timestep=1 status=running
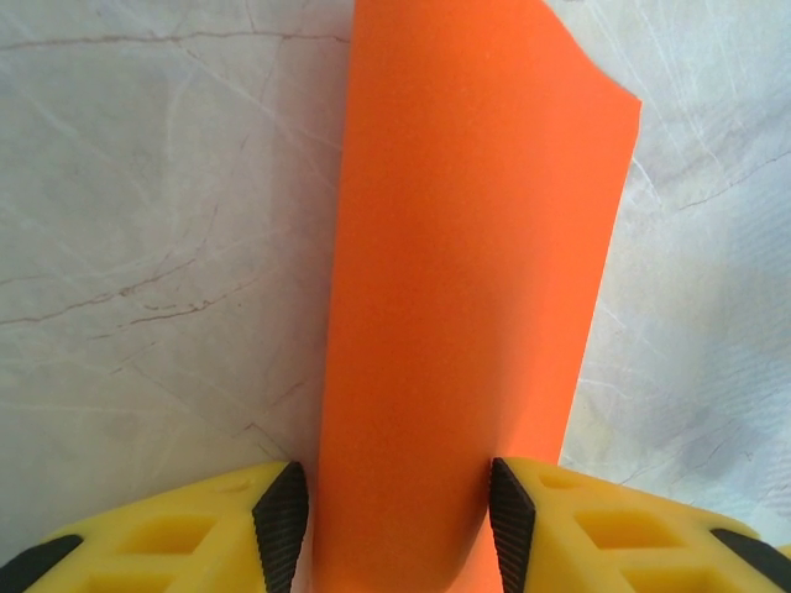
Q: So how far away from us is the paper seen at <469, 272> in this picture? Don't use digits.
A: Nine centimetres
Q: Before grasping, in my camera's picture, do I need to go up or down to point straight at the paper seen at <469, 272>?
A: Up
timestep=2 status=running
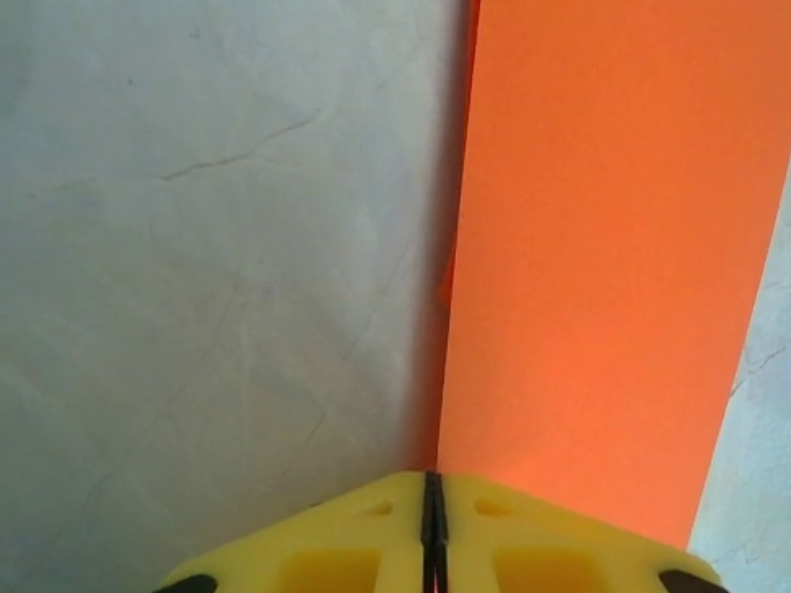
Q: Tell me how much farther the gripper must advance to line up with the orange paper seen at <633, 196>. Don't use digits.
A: Four centimetres
